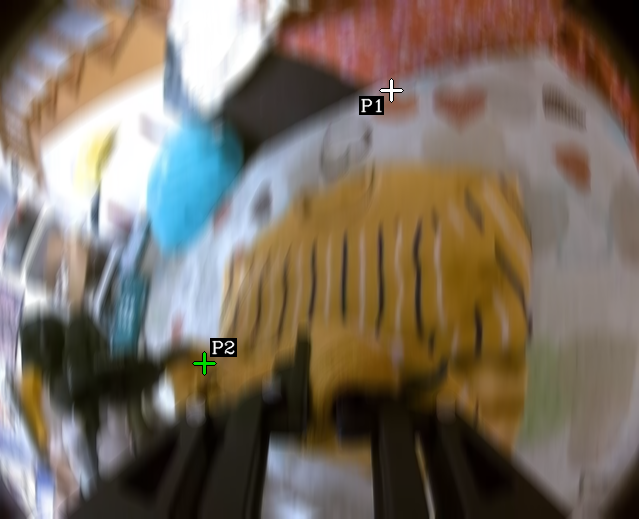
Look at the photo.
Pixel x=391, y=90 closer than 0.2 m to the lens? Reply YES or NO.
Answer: NO
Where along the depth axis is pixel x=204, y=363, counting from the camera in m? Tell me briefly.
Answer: Maybe 0.259 m.
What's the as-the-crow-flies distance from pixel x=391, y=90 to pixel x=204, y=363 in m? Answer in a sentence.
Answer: It's about 0.545 m.
